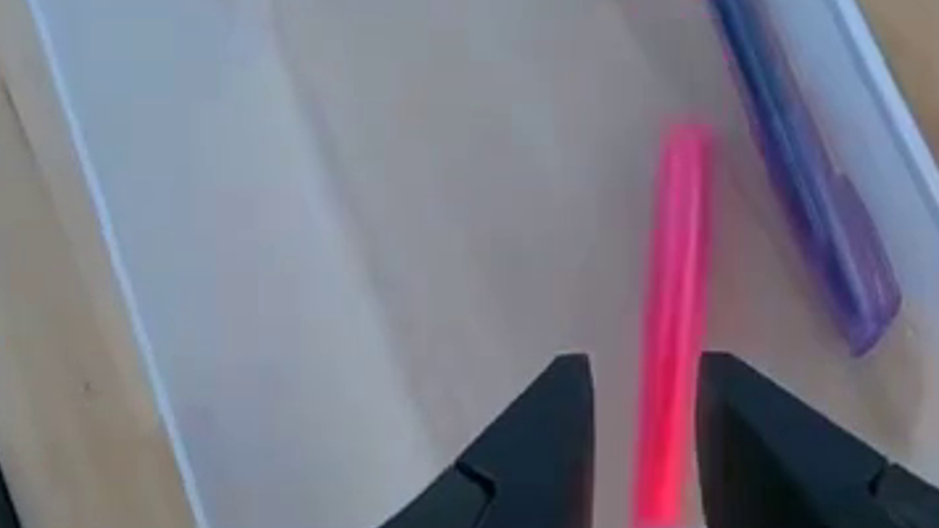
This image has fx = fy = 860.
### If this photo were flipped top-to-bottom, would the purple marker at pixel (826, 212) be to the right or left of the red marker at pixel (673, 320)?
right

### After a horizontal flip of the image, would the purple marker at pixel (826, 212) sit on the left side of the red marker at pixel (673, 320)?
yes

